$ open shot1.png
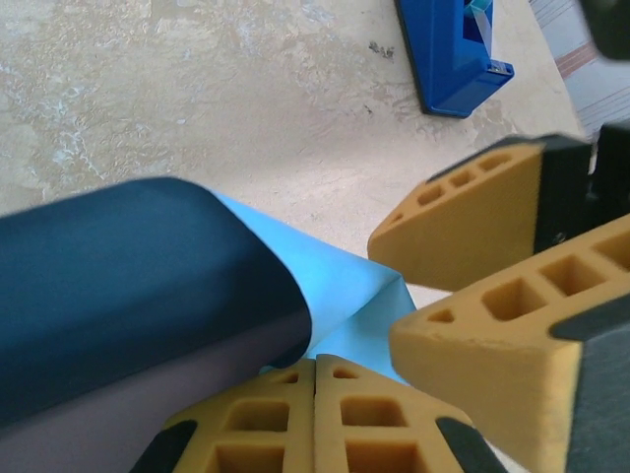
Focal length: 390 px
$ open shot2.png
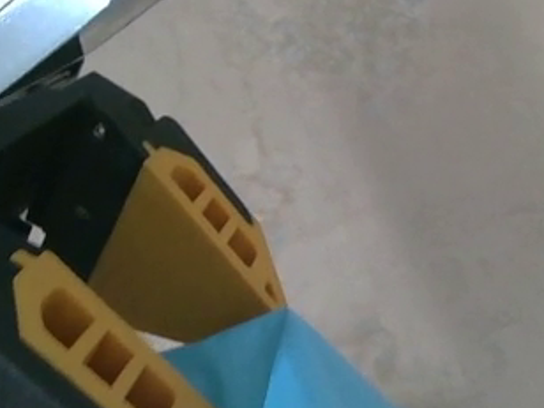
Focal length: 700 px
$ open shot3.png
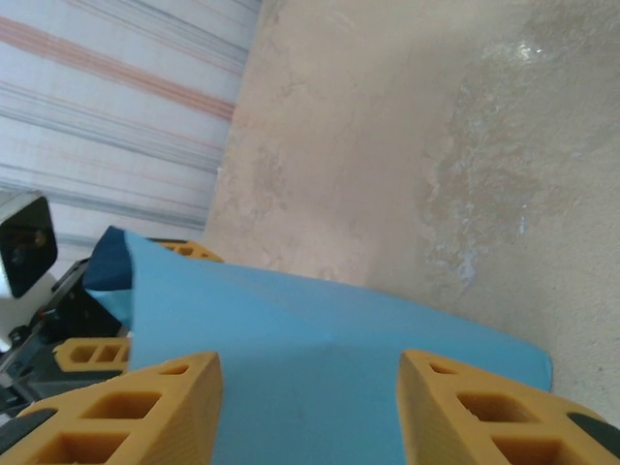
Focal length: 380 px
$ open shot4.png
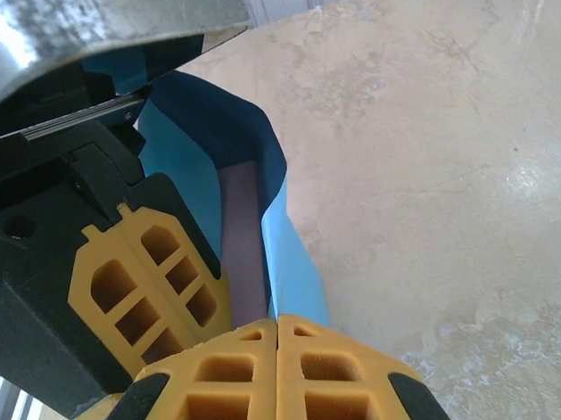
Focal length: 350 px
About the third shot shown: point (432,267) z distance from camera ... 0.269 meters.
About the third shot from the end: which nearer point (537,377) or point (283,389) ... Point (283,389).
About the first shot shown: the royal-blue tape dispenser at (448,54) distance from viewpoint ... 0.341 meters.
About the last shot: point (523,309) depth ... 0.237 meters.
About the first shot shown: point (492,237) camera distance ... 0.130 meters.
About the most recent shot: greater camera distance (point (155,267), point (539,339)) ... Point (539,339).
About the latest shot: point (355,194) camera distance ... 0.326 meters.
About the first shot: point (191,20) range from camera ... 0.278 meters.
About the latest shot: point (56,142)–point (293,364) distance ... 0.077 meters.
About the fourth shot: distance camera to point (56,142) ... 0.087 meters.
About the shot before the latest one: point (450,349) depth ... 0.161 meters.
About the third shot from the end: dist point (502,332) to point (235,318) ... 0.147 meters.
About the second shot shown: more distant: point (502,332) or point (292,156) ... Point (292,156).
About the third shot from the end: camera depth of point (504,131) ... 0.333 meters.
